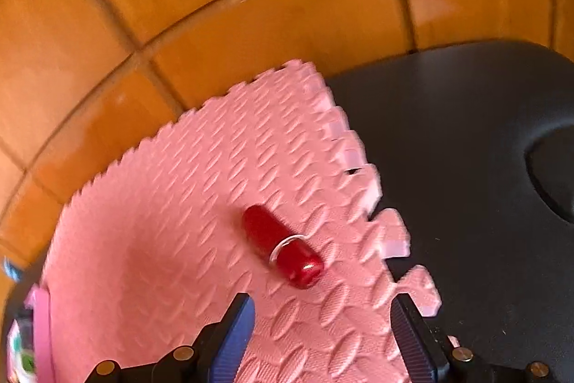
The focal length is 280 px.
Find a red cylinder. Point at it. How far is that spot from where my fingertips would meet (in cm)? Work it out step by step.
Where the fingertips would meet: pixel (324, 300), depth ≈ 12.9 cm
Red cylinder: pixel (286, 249), depth ≈ 16.5 cm
Forward = object depth - fingertip depth = 16.5 - 12.9 = 3.6 cm
Right of the fingertips ≈ -2.2 cm
Down from the fingertips ≈ -2.1 cm
Straight-line distance = √(forward² + right² + down²) = √(3.6² + (-2.2)² + (-2.1)²) = 4.7 cm
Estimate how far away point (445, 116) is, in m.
0.25
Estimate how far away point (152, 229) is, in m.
0.26
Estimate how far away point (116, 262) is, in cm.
25.1
